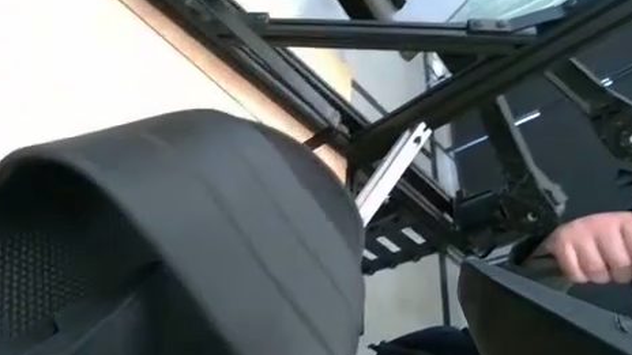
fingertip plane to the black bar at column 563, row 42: 33.0 cm
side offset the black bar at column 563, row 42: Right 25.3 cm
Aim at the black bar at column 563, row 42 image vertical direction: Up
